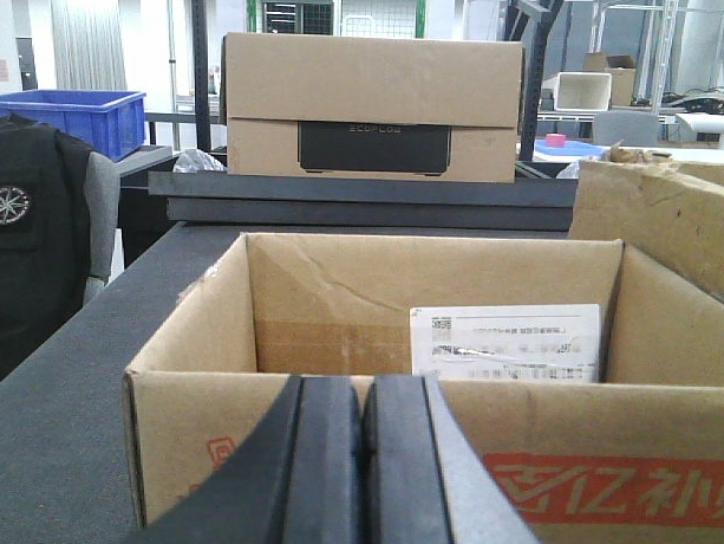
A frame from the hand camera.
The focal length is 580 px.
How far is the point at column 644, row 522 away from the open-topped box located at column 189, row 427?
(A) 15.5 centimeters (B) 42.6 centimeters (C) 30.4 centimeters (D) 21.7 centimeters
(A) 15.5 centimeters
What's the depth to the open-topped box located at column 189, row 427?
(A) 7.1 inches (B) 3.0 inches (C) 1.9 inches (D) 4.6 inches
(A) 7.1 inches
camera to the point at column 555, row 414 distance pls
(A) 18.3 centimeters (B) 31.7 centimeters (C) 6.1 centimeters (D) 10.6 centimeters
(A) 18.3 centimeters
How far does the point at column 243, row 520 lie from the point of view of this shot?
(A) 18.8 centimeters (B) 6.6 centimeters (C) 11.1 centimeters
(B) 6.6 centimeters
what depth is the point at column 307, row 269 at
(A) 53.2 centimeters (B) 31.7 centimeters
(B) 31.7 centimeters
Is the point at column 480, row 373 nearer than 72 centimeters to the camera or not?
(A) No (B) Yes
(B) Yes
